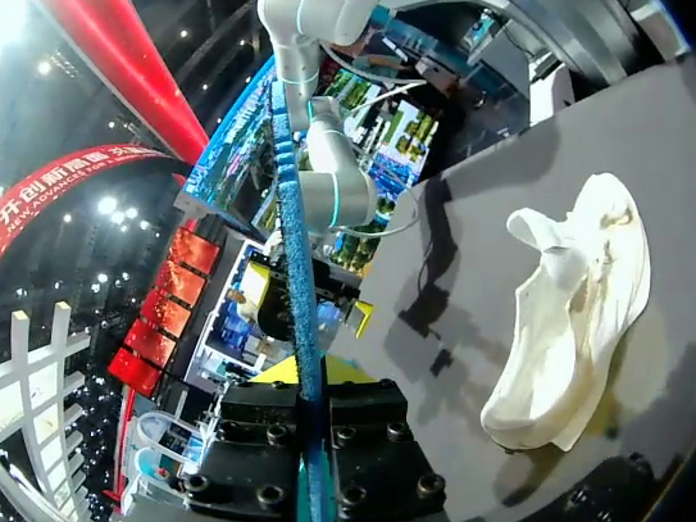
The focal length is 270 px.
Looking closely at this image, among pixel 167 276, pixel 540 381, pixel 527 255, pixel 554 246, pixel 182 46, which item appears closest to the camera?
pixel 554 246

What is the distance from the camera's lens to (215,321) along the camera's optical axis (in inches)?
223.10

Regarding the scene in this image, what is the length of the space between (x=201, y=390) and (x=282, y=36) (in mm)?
7001

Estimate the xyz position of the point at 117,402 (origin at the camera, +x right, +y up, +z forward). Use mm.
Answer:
(-5899, -3766, 4387)

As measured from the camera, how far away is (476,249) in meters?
0.463

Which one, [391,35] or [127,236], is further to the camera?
[127,236]

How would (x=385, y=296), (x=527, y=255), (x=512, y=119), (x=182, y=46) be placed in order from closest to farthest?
(x=527, y=255) < (x=385, y=296) < (x=512, y=119) < (x=182, y=46)

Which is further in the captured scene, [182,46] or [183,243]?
[183,243]

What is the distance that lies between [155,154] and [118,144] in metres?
0.895

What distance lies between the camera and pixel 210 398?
5.338 m

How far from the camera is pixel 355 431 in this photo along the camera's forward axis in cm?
6.7

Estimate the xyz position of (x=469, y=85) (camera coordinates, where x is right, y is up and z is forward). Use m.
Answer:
(1.318, 1.818, 2.199)

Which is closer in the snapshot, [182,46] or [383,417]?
[383,417]

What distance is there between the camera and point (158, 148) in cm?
407.2

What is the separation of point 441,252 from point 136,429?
6.873 m

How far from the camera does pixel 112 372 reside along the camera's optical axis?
4535 mm

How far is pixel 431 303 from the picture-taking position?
52.9cm

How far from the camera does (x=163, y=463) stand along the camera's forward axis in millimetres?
3294

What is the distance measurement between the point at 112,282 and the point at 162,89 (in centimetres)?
422.3

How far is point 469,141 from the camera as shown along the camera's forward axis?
7.009 ft

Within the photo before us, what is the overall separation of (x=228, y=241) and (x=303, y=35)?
6239 mm

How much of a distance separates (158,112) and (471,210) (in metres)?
4.876

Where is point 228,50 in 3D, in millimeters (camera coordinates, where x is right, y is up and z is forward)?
(-2520, 4652, 4203)
